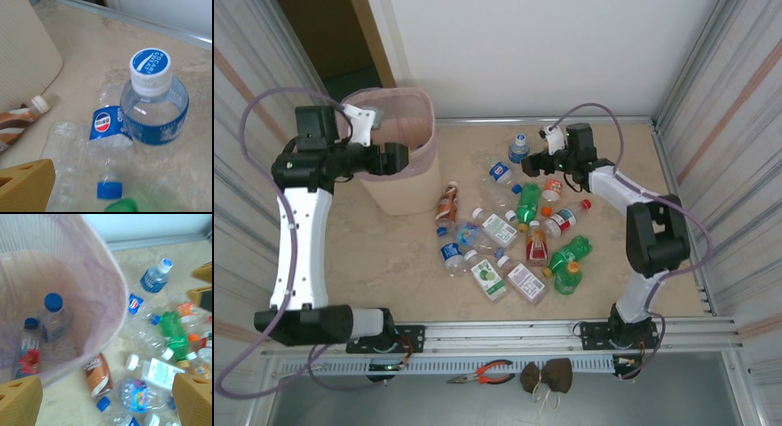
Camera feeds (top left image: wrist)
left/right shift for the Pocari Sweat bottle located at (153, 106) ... 1.6 cm right
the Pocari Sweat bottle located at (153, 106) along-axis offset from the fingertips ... 5.6 cm
